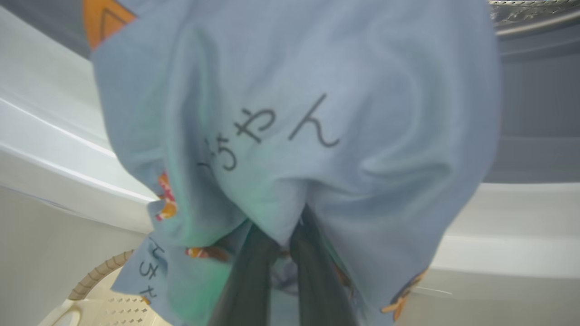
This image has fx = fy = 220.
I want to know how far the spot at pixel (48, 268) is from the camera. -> around 28.2 cm
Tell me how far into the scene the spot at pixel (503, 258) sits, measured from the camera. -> around 10.6 cm
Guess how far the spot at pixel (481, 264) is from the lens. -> around 11.1 cm
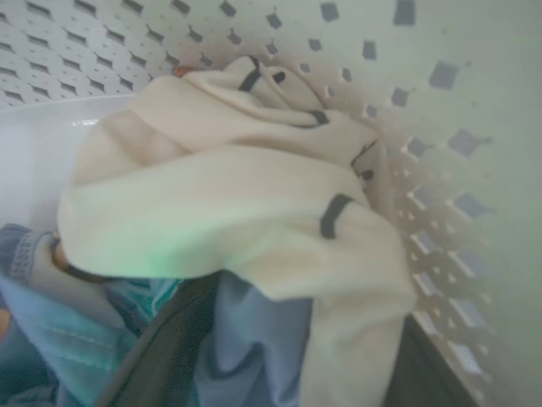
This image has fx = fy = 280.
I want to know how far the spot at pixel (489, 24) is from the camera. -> around 9.6 cm
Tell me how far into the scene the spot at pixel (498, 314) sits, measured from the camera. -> around 13.2 cm
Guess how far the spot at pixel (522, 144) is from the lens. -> around 10.9 cm
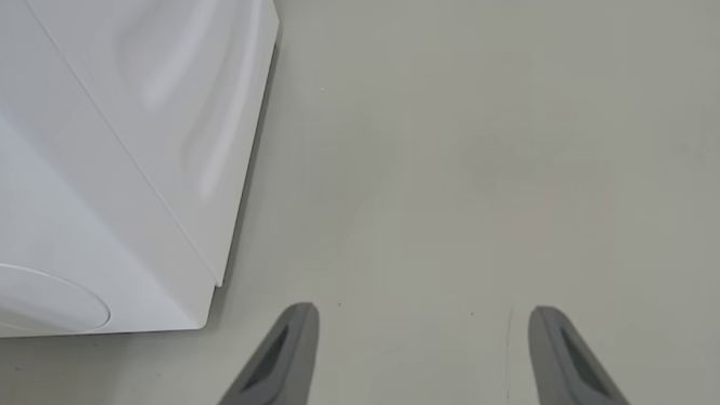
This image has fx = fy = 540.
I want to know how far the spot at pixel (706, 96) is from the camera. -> around 46.5 cm
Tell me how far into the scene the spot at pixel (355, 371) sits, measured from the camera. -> around 37.0 cm
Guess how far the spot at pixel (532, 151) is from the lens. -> around 46.1 cm
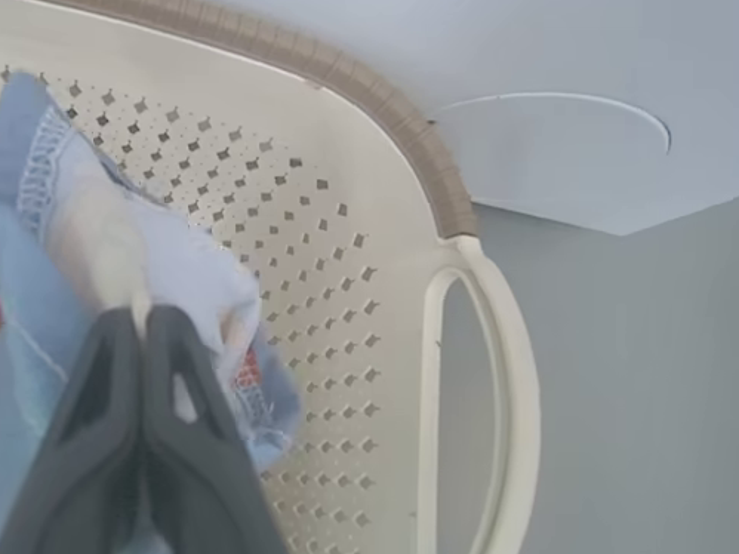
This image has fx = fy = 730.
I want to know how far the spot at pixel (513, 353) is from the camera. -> around 21.8 cm
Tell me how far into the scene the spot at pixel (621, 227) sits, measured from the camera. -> around 41.1 cm
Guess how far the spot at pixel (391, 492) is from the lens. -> around 24.5 cm
